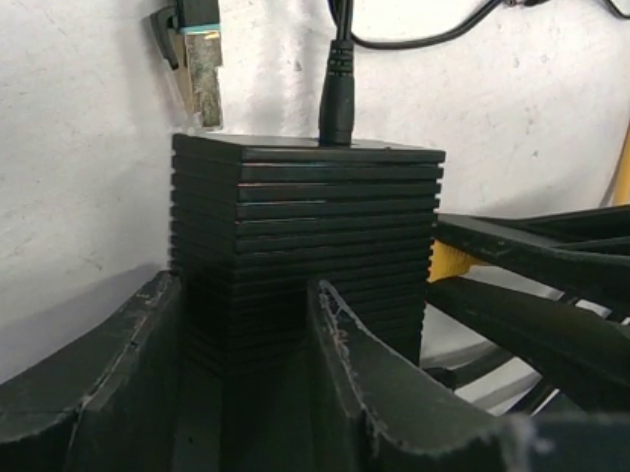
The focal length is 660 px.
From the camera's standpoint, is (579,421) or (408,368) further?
(408,368)

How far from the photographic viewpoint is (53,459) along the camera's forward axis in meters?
0.057

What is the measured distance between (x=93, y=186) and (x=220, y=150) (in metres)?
0.029

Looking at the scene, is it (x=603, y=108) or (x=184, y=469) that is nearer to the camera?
(x=184, y=469)

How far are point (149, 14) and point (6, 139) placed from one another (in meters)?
0.042

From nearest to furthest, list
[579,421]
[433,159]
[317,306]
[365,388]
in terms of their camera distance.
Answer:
[579,421]
[365,388]
[317,306]
[433,159]

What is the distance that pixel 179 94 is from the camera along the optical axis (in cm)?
14.9

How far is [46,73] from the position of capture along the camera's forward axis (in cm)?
12.9

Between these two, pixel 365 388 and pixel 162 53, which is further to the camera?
pixel 162 53

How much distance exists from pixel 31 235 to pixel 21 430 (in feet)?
0.263

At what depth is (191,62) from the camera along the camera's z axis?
0.139m

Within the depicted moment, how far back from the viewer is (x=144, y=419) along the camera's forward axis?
0.096m

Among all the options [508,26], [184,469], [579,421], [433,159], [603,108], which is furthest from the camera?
[603,108]

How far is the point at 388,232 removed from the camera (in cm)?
16.5

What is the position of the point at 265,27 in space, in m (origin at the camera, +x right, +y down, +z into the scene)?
(-0.013, -0.052, 0.162)

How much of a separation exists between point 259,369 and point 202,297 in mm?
21

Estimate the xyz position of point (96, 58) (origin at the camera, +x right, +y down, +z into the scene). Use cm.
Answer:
(-4.7, -3.8, 13.5)

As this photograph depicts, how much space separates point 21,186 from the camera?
0.425 feet

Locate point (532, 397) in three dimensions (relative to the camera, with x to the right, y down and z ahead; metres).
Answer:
(0.089, 0.066, 0.278)

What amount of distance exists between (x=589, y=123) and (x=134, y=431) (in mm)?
240

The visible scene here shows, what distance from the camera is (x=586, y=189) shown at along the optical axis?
281 millimetres

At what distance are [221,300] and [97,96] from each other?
0.051 metres

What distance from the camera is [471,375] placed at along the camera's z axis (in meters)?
0.244
